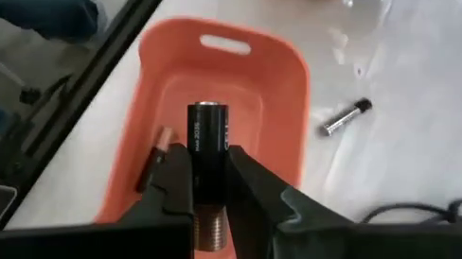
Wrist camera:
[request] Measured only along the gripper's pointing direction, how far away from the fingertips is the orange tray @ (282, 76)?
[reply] 10.5 cm
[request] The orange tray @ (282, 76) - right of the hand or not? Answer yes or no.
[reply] yes
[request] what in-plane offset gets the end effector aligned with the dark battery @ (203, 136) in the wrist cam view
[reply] 0.5 cm to the left and 1.4 cm up
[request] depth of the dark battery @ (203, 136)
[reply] 9.8 cm
